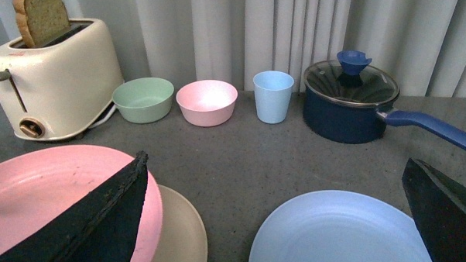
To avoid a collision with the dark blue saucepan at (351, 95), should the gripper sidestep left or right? left
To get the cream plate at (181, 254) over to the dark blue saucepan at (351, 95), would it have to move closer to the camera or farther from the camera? farther
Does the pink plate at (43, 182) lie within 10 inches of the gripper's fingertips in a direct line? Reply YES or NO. NO
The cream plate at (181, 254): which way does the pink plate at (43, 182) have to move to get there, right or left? right
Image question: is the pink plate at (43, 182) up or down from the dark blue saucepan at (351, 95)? down
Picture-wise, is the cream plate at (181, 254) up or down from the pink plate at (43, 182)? down
